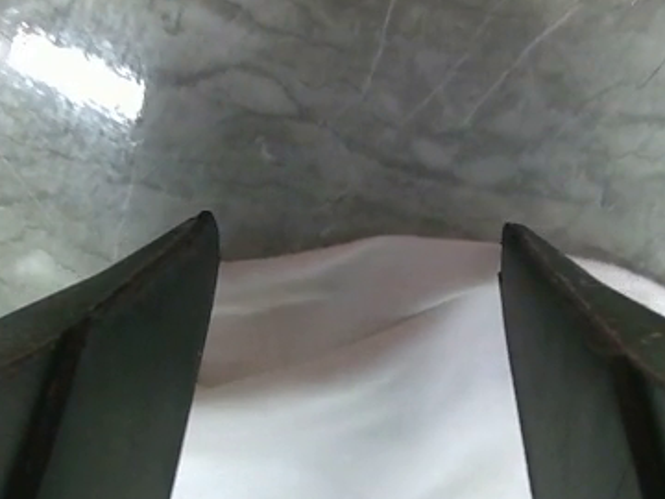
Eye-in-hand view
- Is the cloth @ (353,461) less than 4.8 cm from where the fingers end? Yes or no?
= no
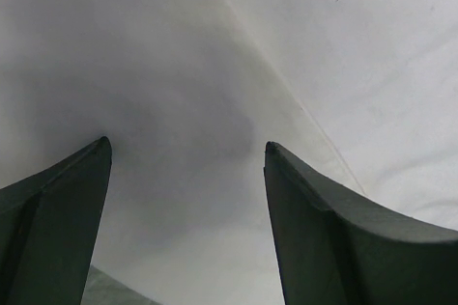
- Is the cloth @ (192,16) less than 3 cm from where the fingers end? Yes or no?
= no
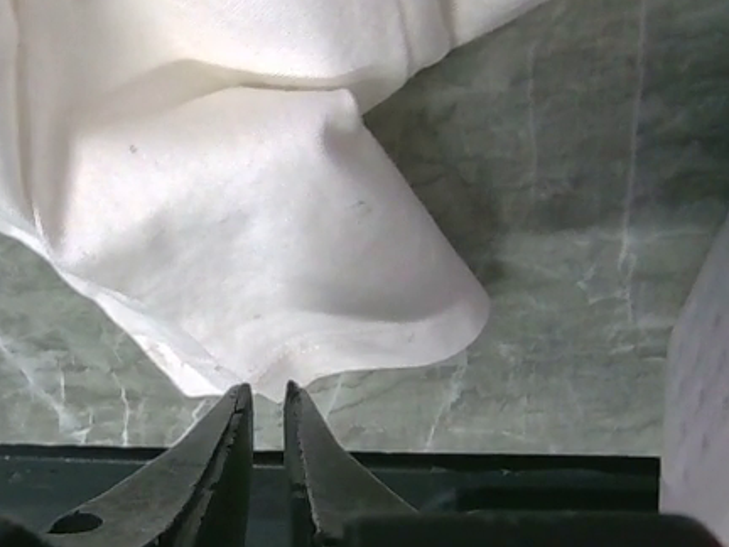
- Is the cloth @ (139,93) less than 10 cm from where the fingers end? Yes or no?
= yes
